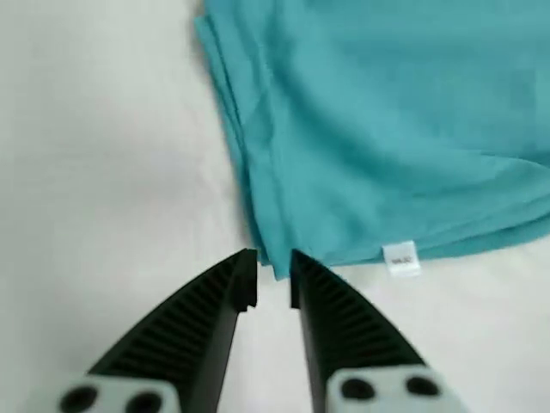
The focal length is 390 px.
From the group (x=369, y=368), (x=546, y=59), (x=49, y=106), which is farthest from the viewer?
(x=49, y=106)

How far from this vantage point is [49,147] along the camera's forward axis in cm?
21.3

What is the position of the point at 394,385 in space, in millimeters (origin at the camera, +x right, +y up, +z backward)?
(23, -34, -75)

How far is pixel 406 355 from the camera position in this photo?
8.4 cm

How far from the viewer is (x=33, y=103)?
21.1 cm

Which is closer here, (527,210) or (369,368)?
(369,368)

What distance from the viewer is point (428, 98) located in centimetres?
18.5

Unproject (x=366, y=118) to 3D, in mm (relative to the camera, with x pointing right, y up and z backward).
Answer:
(45, 43, -189)

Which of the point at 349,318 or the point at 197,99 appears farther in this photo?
the point at 197,99

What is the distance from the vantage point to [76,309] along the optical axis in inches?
8.74

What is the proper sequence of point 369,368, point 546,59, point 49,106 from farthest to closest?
point 49,106 > point 546,59 > point 369,368

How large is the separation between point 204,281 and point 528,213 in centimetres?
15.9

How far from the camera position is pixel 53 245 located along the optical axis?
8.63 inches

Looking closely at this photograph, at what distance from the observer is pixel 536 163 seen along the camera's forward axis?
182 millimetres

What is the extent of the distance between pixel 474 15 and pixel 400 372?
0.17 meters

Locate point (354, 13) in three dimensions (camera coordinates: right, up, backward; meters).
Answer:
(0.038, 0.091, -0.184)

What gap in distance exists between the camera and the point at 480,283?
192 millimetres

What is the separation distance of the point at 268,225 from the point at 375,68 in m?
0.09

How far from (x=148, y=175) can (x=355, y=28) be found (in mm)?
128

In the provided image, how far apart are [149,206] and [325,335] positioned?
14.5cm

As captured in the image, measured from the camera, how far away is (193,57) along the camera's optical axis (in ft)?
0.65

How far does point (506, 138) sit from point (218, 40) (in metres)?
0.15
